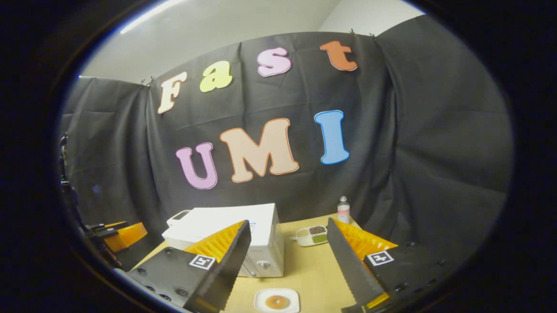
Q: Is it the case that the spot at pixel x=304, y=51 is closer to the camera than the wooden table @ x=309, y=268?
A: No.
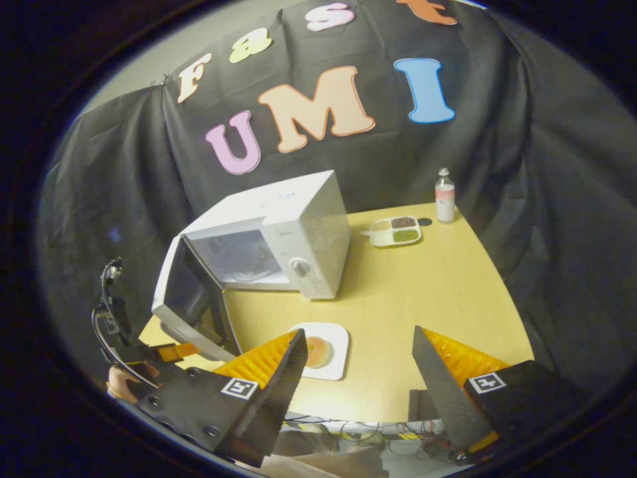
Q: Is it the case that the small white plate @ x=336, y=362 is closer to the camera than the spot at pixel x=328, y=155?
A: Yes.
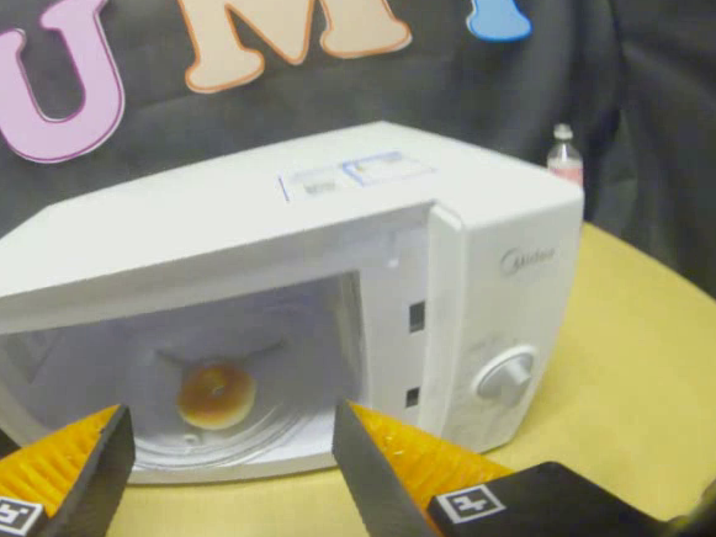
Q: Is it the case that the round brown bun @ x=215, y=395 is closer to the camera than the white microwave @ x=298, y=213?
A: No.
